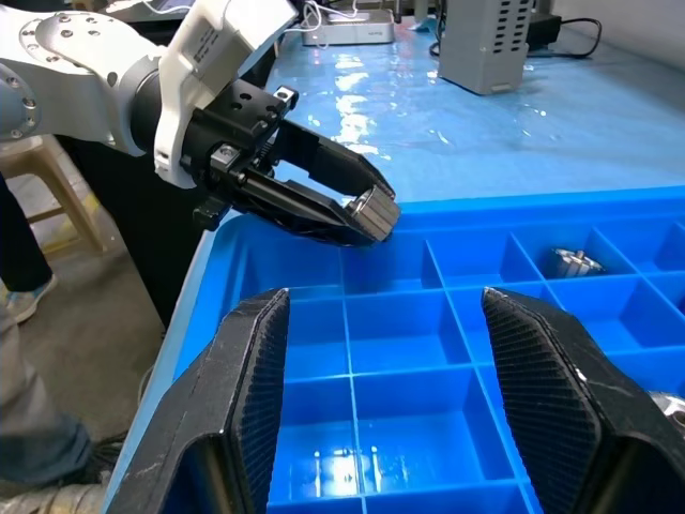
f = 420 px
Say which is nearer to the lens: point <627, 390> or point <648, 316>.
point <627, 390>
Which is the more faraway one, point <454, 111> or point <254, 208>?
point <454, 111>
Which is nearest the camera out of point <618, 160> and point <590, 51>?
point <618, 160>
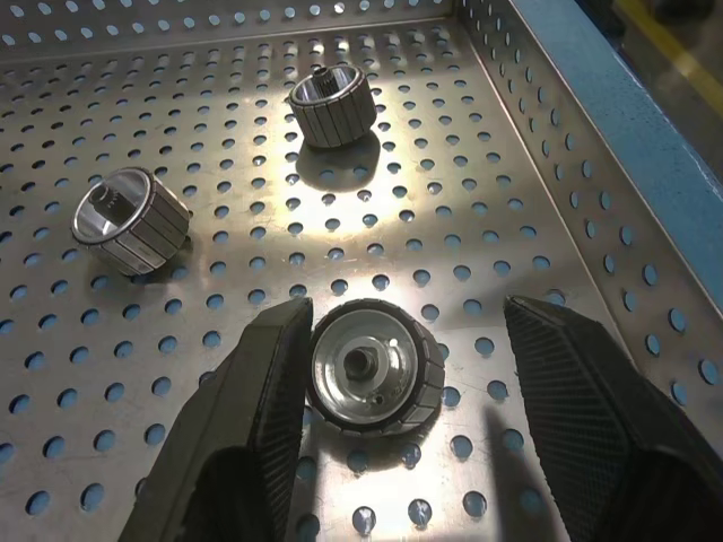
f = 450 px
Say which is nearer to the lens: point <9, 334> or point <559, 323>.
point <559, 323>
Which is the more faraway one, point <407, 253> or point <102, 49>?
point <102, 49>
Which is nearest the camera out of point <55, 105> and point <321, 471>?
point <321, 471>
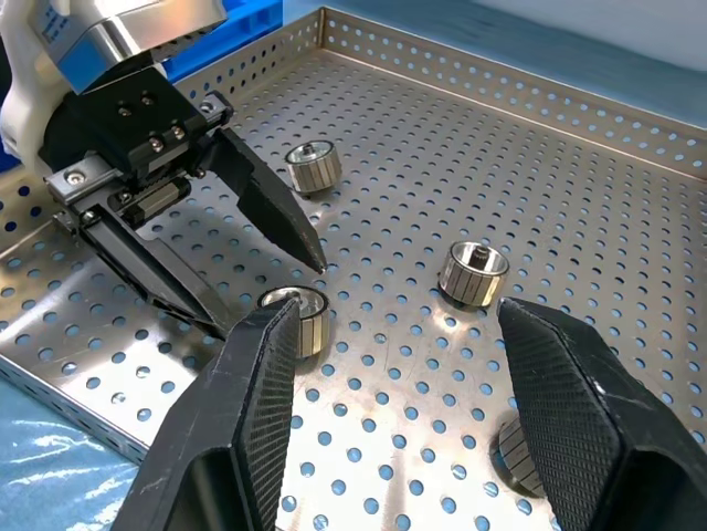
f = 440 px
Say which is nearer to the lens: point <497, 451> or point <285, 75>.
point <497, 451>
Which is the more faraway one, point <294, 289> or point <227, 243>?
point <227, 243>
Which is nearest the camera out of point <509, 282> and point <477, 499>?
point <477, 499>
